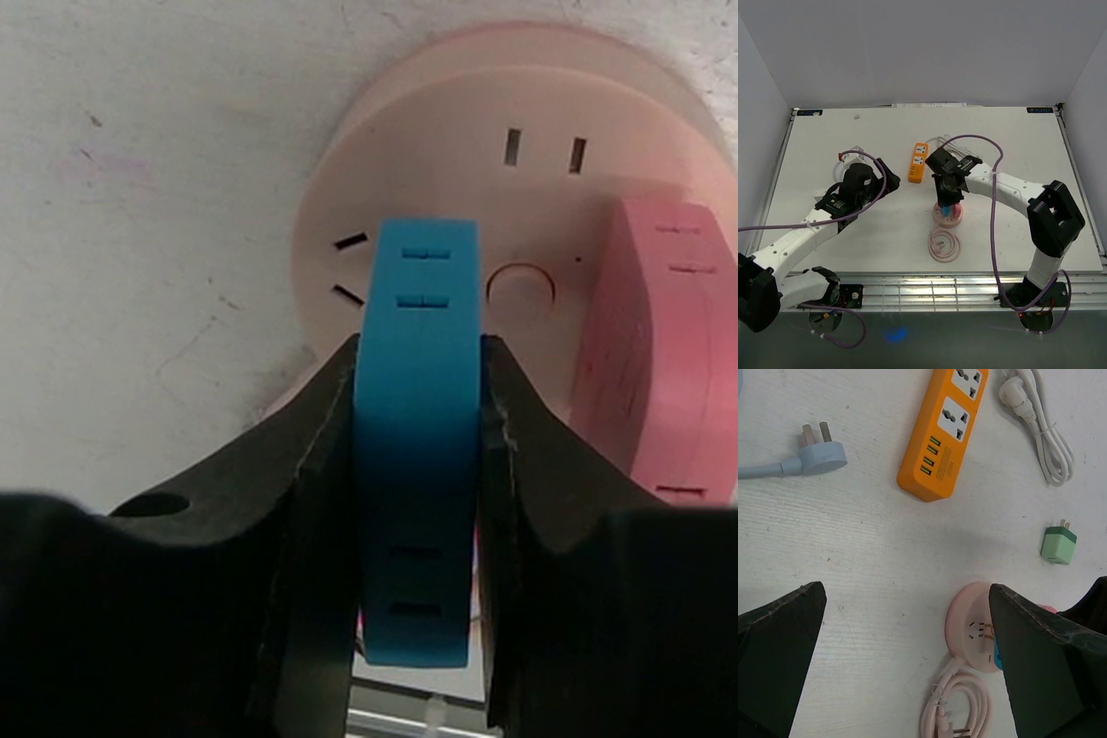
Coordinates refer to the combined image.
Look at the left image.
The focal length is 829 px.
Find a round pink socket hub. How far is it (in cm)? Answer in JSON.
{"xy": [462, 159], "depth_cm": 16.2}
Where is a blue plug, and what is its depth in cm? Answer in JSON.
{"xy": [420, 423], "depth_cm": 10.5}
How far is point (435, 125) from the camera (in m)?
0.159
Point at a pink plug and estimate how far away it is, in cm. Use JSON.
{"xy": [673, 349], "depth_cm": 11.8}
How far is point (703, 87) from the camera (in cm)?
18.0
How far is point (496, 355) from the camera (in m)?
0.131
